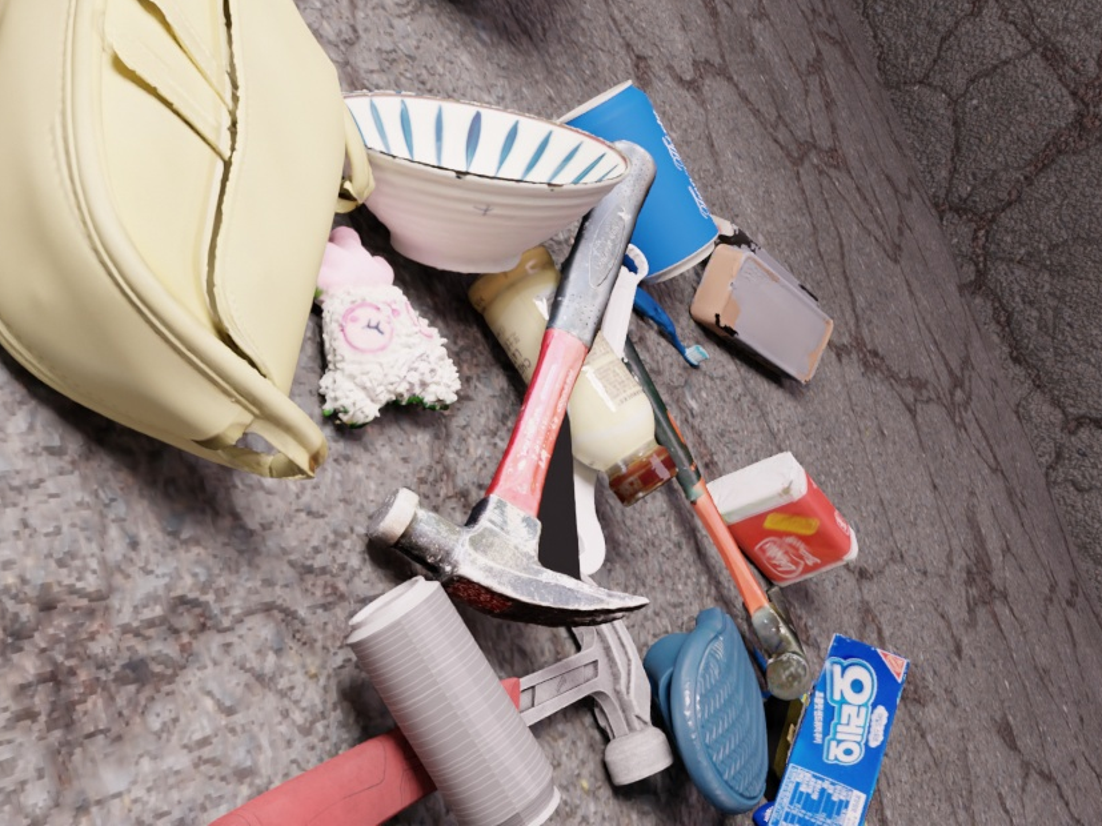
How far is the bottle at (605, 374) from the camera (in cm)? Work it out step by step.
Edge pixels: (520, 256), (666, 482)
True span across the view: about 16.0 cm
Span in pixels = sqrt((666 - 520)^2 + (482 - 256)^2) = 269 px
Focal length: about 1220 px
Depth = focal length * true span / span in pixels = 1220 * 16.0 / 269 = 72.6 cm
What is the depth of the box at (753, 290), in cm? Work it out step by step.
Edge pixels: (705, 267), (828, 340)
True span across the view: about 13.5 cm
Span in pixels = sqrt((828 - 705)^2 + (340 - 267)^2) = 143 px
Depth = focal length * true span / span in pixels = 1220 * 13.5 / 143 = 115.2 cm
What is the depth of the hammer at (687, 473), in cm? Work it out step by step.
Edge pixels: (618, 270), (790, 701)
True span across the view: about 32.7 cm
Span in pixels = sqrt((790 - 618)^2 + (701 - 270)^2) = 464 px
Depth = focal length * true span / span in pixels = 1220 * 32.7 / 464 = 86.0 cm
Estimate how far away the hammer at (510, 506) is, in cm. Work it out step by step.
Edge pixels: (651, 157), (400, 553)
True span across the view: about 25.9 cm
Span in pixels = sqrt((651 - 400)^2 + (553 - 157)^2) = 469 px
Depth = focal length * true span / span in pixels = 1220 * 25.9 / 469 = 67.4 cm
